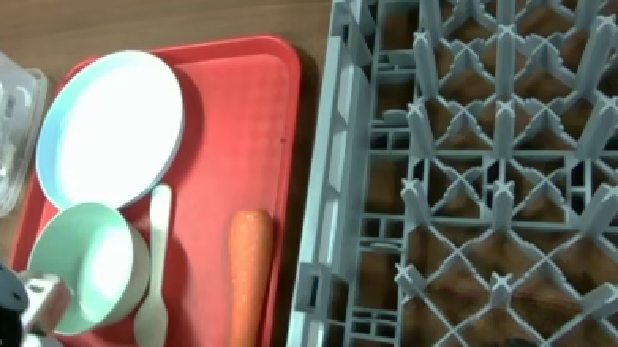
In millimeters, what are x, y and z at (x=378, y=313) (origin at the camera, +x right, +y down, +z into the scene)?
(49, 100, 376)

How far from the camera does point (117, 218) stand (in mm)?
454

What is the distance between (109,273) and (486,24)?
15.60 inches

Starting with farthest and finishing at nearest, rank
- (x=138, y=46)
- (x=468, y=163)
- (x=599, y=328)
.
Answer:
(x=138, y=46)
(x=468, y=163)
(x=599, y=328)

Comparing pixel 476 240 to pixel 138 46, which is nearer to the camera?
pixel 476 240

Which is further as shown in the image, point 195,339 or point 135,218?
point 135,218

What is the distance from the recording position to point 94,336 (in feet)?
1.48

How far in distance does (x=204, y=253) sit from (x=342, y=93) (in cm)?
18.9

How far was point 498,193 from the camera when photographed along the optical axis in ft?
1.04

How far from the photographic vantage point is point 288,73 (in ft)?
1.57

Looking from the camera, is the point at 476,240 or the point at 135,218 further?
the point at 135,218

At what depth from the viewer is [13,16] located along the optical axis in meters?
0.66

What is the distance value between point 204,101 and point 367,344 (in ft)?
0.90

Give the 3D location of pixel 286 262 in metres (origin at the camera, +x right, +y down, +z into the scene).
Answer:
(-0.019, 0.072, 0.415)

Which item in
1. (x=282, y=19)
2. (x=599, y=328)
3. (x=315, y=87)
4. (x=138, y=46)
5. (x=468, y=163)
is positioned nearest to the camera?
(x=599, y=328)

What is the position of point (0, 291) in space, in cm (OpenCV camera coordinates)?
(-16.5, 6.3, 25.7)

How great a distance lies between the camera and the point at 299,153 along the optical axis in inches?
17.65

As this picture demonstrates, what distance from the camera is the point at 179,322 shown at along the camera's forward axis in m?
0.43

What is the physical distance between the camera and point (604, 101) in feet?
1.01

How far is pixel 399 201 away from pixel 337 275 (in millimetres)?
82

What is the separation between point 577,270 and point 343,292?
0.503 ft

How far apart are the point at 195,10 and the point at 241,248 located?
0.29 meters

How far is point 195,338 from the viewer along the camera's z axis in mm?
423
